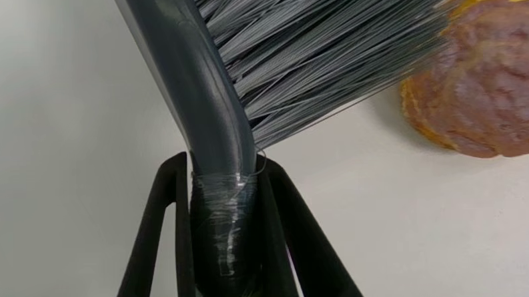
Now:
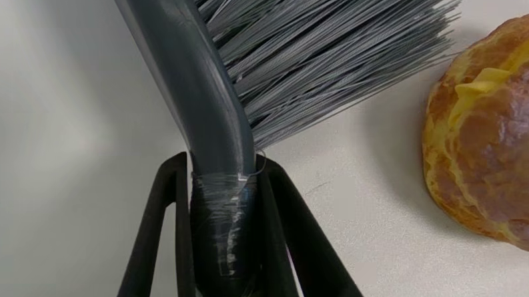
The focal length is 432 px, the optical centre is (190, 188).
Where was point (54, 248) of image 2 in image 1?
[145, 166]
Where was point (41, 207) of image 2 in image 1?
[135, 139]
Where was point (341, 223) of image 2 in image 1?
[341, 143]
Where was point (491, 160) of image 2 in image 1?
[428, 90]
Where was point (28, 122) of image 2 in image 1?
[125, 82]
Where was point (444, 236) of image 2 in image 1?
[419, 150]
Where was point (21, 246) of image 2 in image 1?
[124, 165]
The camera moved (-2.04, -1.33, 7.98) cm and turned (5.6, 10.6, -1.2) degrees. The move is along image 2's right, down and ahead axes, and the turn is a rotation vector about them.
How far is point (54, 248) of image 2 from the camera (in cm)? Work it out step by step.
Same point in image 1: (145, 166)
Lens distortion: small
Corrected for the turn = (145, 166) rotated by (-5.6, -10.6, 1.2) degrees = (62, 207)
Shift in y = 207 - 248 = -41 px
Pixels from centre = 207 - 188 = 19 px
Depth = (focal length · move down - pixels from centre · move ahead) / shift = (432 · (-1.33) - 19 · 7.98) / (-41) = (-574.56 - 151.62) / (-41) = -726.18 / (-41) = 17.7 cm
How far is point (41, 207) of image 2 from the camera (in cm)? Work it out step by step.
Same point in image 1: (135, 139)
Lens distortion: small
Corrected for the turn = (135, 139) rotated by (-5.6, -10.6, 1.2) degrees = (52, 178)
Shift in y = 178 - 207 = -29 px
Pixels from centre = 178 - 188 = -10 px
Depth = (focal length · move down - pixels from centre · move ahead) / shift = (432 · (-1.33) - (-10) · 7.98) / (-29) = (-574.56 - (-79.8)) / (-29) = -494.76 / (-29) = 17.1 cm
